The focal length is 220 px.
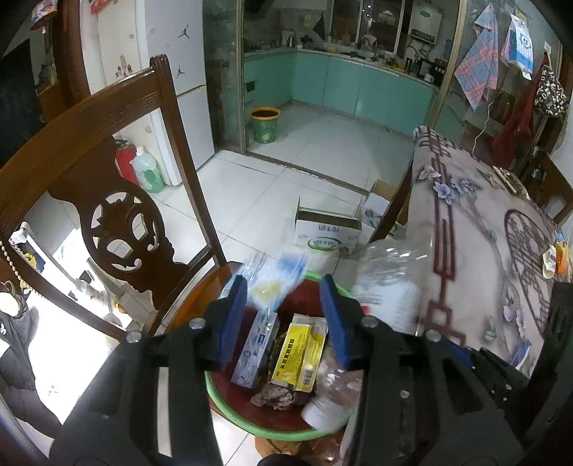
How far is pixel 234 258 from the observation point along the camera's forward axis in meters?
1.106

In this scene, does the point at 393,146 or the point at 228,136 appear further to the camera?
the point at 393,146

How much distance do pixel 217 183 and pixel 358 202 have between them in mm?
967

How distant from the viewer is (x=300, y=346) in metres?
0.327

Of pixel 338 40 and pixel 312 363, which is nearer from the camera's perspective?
pixel 312 363

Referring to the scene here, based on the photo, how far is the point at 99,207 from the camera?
0.269 metres

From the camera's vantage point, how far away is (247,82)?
1.587 meters

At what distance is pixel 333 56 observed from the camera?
1902 mm

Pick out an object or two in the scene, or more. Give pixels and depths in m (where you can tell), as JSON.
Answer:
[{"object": "flowered cloth", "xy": [476, 251]}, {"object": "green-rimmed red basin", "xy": [286, 432]}, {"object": "blue-white box", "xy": [256, 350], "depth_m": 0.325}, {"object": "yellow box", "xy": [294, 358], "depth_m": 0.312}, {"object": "open cardboard box", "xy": [326, 229], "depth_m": 1.031}, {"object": "green bucket", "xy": [265, 123], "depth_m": 1.683}]

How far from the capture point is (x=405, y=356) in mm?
64

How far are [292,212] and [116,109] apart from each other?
1134mm

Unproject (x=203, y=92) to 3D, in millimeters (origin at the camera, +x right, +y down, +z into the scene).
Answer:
(-559, -905, 1235)

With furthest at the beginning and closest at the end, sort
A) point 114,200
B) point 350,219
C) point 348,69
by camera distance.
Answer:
point 348,69
point 350,219
point 114,200

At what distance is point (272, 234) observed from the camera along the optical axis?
47.67 inches

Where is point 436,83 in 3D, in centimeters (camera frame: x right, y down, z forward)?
(170.0, -159.1, 165.0)

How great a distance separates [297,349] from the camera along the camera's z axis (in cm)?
32.4

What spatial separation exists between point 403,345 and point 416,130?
74.4 centimetres

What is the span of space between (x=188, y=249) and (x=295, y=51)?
8.025 feet
